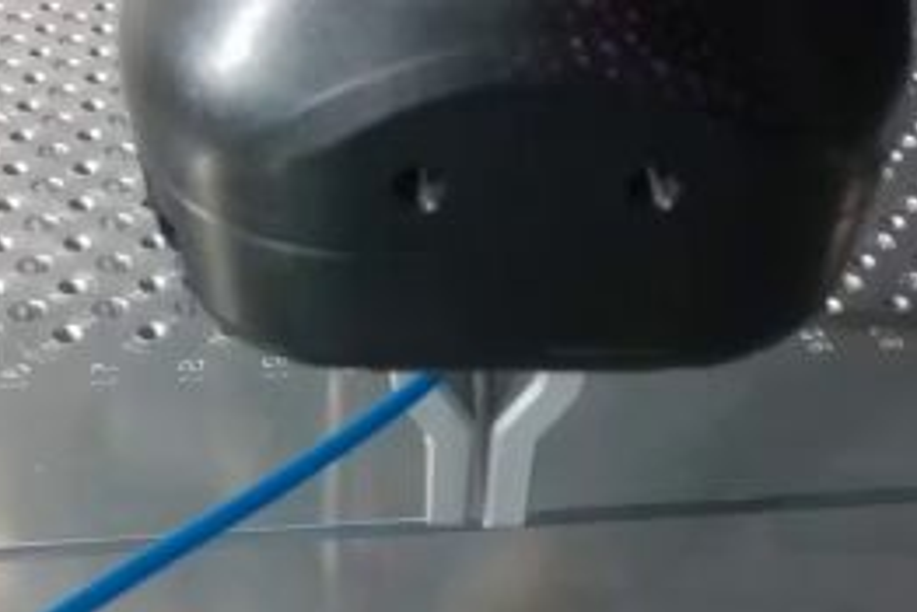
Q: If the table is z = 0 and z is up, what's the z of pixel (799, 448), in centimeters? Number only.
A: 0.0
